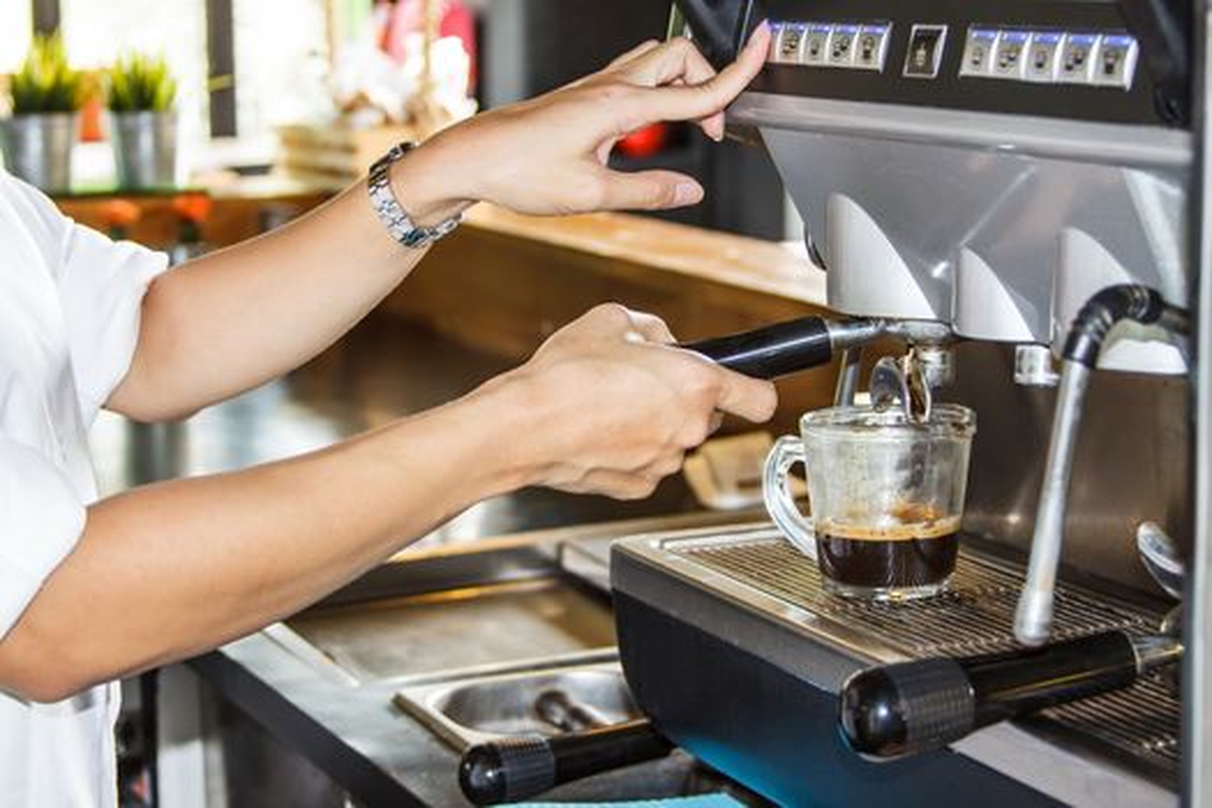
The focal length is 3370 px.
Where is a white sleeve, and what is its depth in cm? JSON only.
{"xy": [102, 308], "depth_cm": 209.0}
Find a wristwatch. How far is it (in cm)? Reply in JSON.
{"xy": [393, 206], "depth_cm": 201.8}
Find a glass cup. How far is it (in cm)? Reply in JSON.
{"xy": [876, 497], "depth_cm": 181.3}
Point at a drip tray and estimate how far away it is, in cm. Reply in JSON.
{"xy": [936, 629], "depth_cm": 180.6}
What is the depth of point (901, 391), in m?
1.836
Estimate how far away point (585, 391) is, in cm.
172.7
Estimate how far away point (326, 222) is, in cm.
206.6
